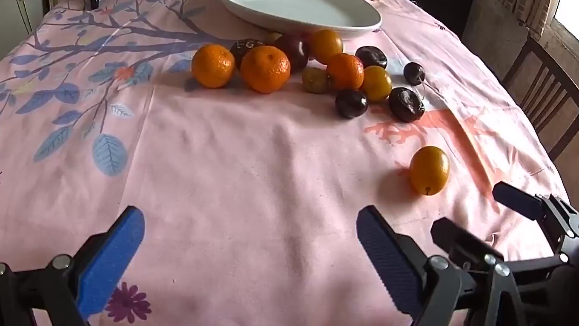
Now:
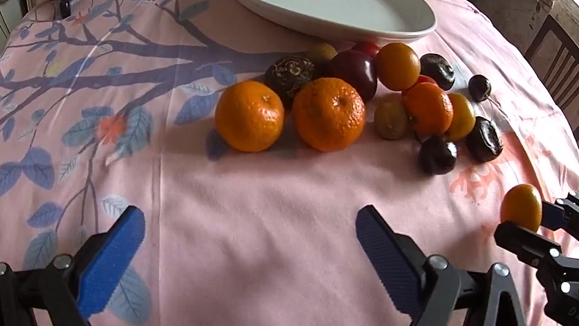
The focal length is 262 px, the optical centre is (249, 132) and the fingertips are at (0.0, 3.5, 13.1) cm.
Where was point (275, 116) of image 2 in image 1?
[227, 63]
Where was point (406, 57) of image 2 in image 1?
[331, 38]
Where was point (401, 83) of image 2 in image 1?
[325, 55]
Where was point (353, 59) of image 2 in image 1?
[290, 39]
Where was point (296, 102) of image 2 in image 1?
[243, 59]
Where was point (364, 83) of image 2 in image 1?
[296, 55]
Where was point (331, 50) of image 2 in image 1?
[278, 35]
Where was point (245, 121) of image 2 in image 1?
[207, 63]
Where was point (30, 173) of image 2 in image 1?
[60, 96]
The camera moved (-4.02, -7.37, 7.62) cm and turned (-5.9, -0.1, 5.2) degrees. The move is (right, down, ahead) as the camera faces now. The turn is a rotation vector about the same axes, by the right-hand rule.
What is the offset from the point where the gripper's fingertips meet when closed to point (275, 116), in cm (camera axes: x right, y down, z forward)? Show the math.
Same point in image 1: (227, 63)
Lens distortion: small
Without the rotation = (227, 63) rotated by (5.9, 0.1, -5.2) degrees = (219, 36)
Parallax in y = 36 - 116 = -80 px
Pixels from centre = 36 - 132 = -96 px
Depth = (focal length * move down - pixels from centre * move ahead) / parallax = (262 * (-7.37) - (-96) * 7.62) / (-80) = (-1930.94 - (-731.52)) / (-80) = -1199.42 / (-80) = 15.0 cm
Right of the camera = (x - centre x) * depth / focal length = (275 - 249) * 15.0 / 262 = 1.5 cm
Down from the camera = (y - centre y) * depth / focal length = (116 - 132) * 15.0 / 262 = -0.9 cm
From the fingertips = (right, down, depth) - fingertips = (1.5, -0.9, 15.0) - (0.0, 3.5, 13.1) = (1.5, -4.4, 1.9) cm
Between the fingers? no
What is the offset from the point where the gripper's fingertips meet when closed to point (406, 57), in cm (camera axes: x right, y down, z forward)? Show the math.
Same point in image 1: (331, 38)
Lens distortion: too large to triangulate
Depth: about 15.8 cm
Right of the camera: about 11.2 cm
Down from the camera: about -5.4 cm
From the fingertips = (right, down, depth) - fingertips = (11.2, -5.4, 15.8) - (0.0, 3.5, 13.1) = (11.2, -8.9, 2.7) cm
Between the fingers? no
